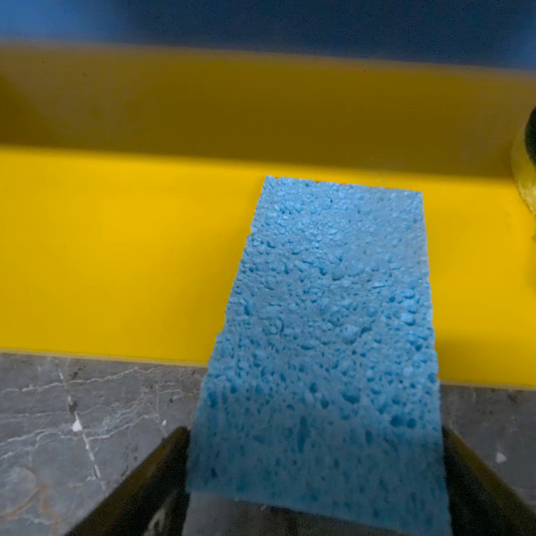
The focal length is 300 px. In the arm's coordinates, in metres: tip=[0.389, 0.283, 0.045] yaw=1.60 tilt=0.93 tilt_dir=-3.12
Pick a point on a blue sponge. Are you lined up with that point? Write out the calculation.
Blue sponge: at (348, 347)
Where the gripper would land if it went straight down: (308, 437)
Gap right in the picture: about 0.013 m
Gap up in the picture: about 0.025 m
Picture right, in the arm's axes = (cos(yaw), sin(yaw)) = (cos(1.60), sin(1.60)) = (-0.029, 1.000)
Picture up, in the arm's axes = (-sin(yaw), cos(yaw)) = (-1.000, -0.029)
Move = gap right * picture right + gap up * picture up = 0.013 * (-0.029, 1.000) + 0.025 * (-1.000, -0.029) = (-0.025, 0.012) m
New position = tip + move = (0.389, 0.283) + (-0.025, 0.012) = (0.364, 0.295) m
Distance to move = sqrt((-0.025)^2 + 0.012^2) = 0.028 m
Lined up (within 0.02 m)? 0.028 >= 0.02, so no
